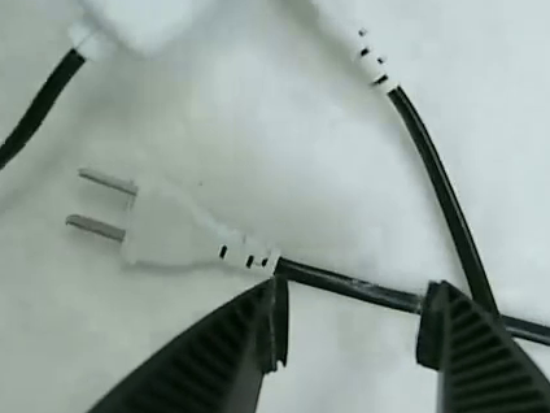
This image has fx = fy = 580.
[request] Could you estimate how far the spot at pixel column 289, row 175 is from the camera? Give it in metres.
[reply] Estimated at 0.142 metres.
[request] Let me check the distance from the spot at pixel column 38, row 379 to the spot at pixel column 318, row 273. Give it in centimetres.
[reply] My estimate is 8.1 centimetres.
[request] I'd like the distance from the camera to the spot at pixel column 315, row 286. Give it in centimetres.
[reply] It's roughly 14.6 centimetres from the lens.
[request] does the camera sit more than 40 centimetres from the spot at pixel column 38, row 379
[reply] No
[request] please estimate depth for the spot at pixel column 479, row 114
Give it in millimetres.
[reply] Depth: 135 millimetres.
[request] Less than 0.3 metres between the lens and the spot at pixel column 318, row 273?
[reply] Yes
